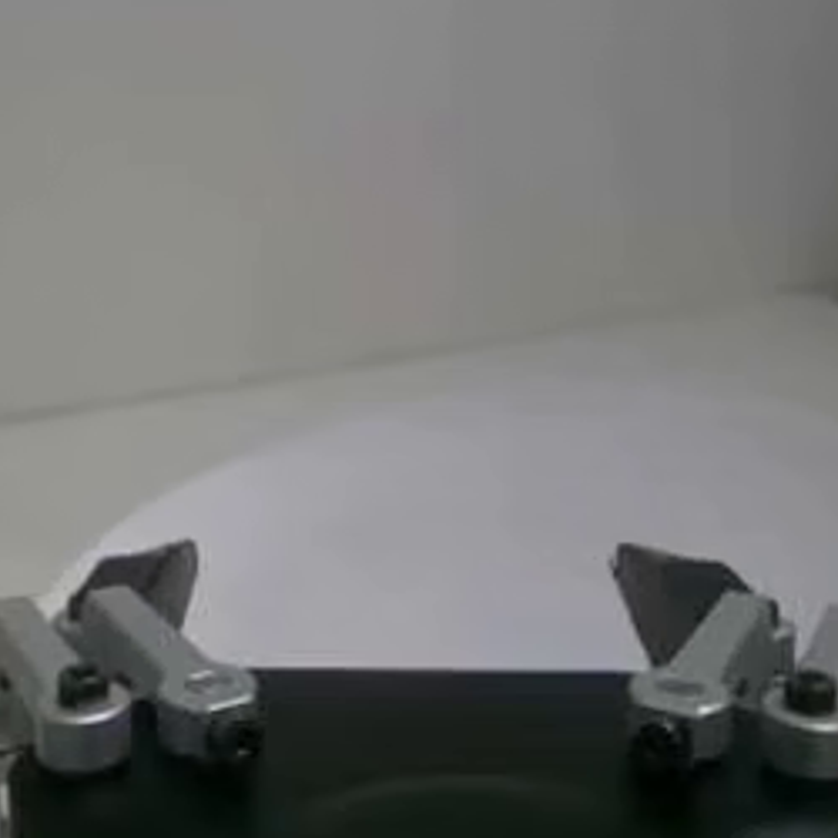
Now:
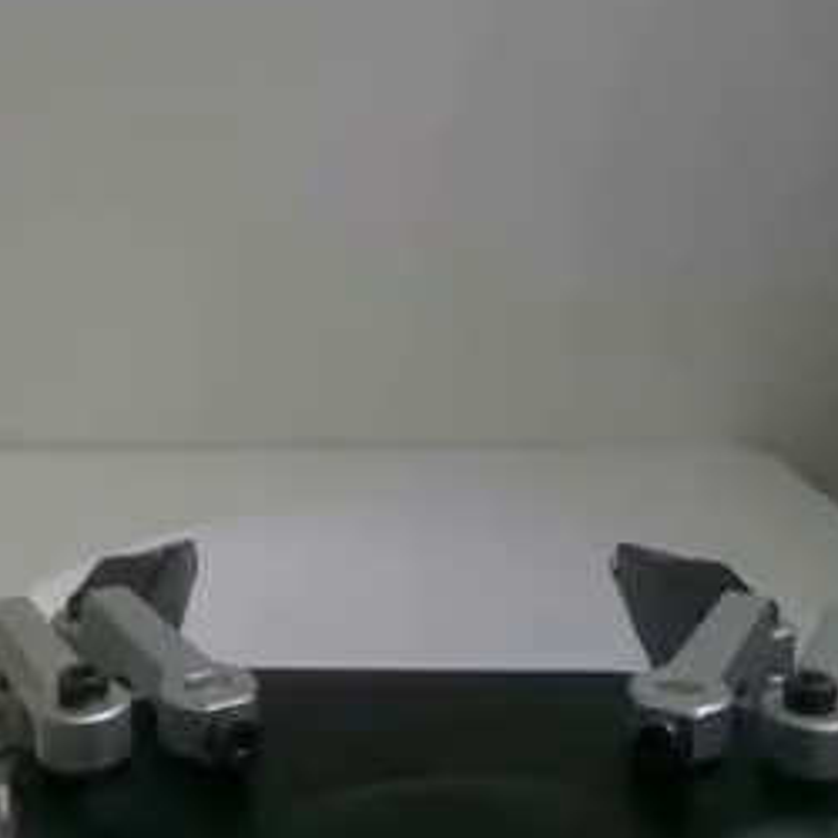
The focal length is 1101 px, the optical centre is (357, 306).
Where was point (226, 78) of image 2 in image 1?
[223, 13]
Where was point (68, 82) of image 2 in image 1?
[72, 43]
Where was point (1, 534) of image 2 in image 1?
[85, 484]
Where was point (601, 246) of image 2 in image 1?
[621, 115]
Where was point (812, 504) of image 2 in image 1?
out of view
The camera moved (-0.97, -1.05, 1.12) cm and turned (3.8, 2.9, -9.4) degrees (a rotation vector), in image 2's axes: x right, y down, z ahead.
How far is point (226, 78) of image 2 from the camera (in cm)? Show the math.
In image 1: (223, 13)
Lens distortion: small
With the camera's turn undone = (223, 13) rotated by (-3.8, -2.9, 9.4) degrees = (212, 66)
Parallax in x = 212 − 226 = -14 px
Pixels from centre = 212 − 357 = -145 px
Depth = (focal length × move right − pixels from centre × move ahead) / parallax = (1101 × (-0.97) − (-145) × 1.12) / (-14) = (-1067.97 − (-162.4)) / (-14) = -905.57 / (-14) = 64.7 cm
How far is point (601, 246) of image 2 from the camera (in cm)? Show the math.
In image 1: (621, 115)
Lens distortion: small
With the camera's turn undone = (621, 115) rotated by (-3.8, -2.9, 9.4) degrees = (582, 231)
Parallax in x = 582 − 601 = -19 px
Pixels from centre = 582 − 357 = 225 px
Depth = (focal length × move right − pixels from centre × move ahead) / parallax = (1101 × (-0.97) − 225 × 1.12) / (-19) = (-1067.97 − 252) / (-19) = -1319.97 / (-19) = 69.5 cm
